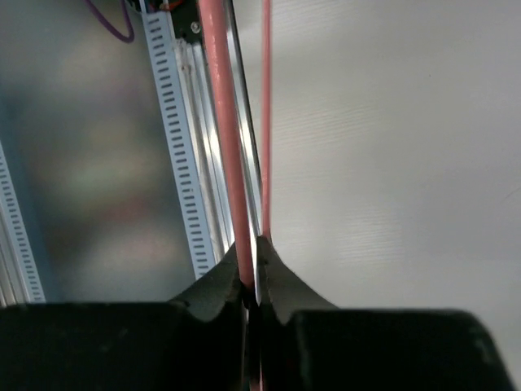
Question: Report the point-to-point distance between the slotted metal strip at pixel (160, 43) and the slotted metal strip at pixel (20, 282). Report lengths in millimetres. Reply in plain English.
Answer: The vector from the slotted metal strip at pixel (160, 43) to the slotted metal strip at pixel (20, 282) has a length of 544 millimetres.

